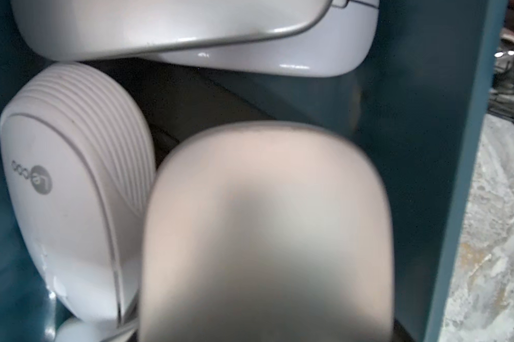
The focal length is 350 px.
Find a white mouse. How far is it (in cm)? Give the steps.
Location: (76, 148)
Endpoints: (64, 63), (102, 322)
Span in the image = √((102 − 64)² + (322 − 63)²) = 262 px
Real span ≈ 8.4 cm
Distance from the camera = focal length × real span / span in the image = 350 × 8.4 / 262 = 11.2 cm
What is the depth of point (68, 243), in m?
0.114
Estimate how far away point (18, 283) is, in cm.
14.3
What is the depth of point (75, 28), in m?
0.105
